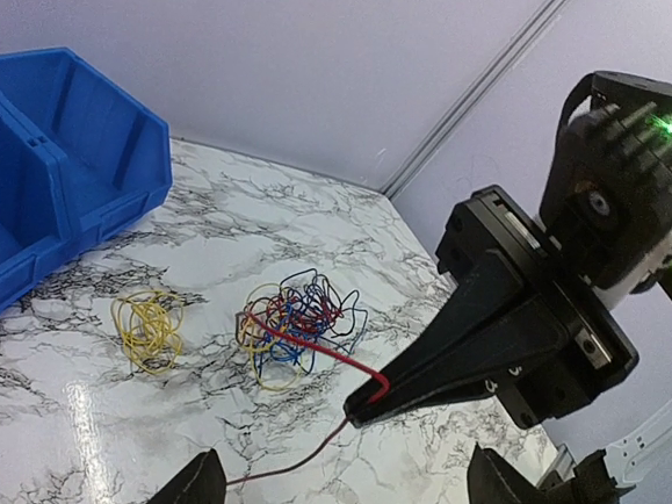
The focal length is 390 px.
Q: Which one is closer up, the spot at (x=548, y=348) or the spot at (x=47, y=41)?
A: The spot at (x=548, y=348)
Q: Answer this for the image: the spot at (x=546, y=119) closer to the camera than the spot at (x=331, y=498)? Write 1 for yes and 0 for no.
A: 0
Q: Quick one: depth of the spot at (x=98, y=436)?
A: 235 mm
